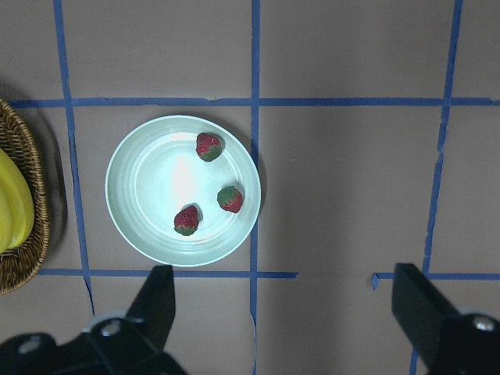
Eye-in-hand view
> Estimate how far from the lens the strawberry at (x=230, y=198) is. Give it in inches. Return JSON.
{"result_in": 17.8}
> Measure the width of the pale green plate at (x=157, y=175) from the image. Give it in inches. Return JSON.
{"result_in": 7.7}
> Does the strawberry at (x=230, y=198) have a width larger than 2.1 inches? Return JSON.
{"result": false}
> the depth at the pale green plate at (x=157, y=175), in inches? Return JSON.
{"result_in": 18.6}
